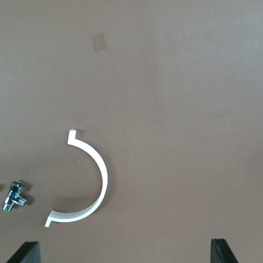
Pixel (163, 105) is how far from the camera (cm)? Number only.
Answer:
54.3
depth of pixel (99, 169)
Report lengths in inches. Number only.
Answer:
22.1
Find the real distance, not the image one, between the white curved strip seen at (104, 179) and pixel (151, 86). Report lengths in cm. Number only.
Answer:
19.7
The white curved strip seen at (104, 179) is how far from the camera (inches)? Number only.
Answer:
21.9
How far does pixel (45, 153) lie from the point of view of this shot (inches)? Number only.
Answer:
22.1
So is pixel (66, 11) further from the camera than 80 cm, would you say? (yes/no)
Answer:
No
